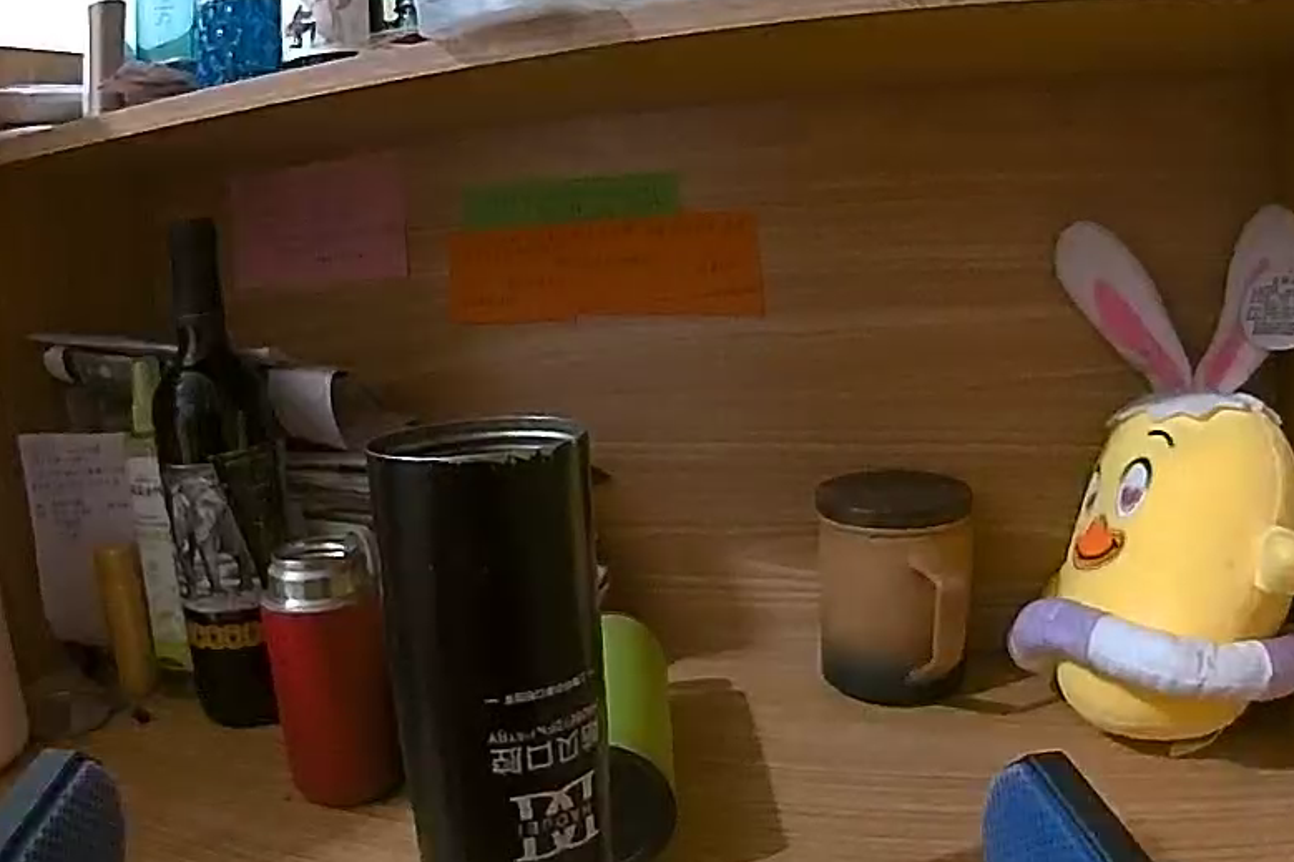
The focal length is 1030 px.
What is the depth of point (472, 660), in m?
0.277
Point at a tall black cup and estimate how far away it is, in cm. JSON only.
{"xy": [480, 509], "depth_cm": 26.9}
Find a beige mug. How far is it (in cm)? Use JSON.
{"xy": [896, 532], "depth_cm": 51.8}
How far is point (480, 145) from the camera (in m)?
0.653
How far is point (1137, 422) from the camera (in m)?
0.460
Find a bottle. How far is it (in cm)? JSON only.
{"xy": [213, 419], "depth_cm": 55.5}
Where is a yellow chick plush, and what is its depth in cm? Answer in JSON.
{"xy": [1163, 615], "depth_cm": 40.8}
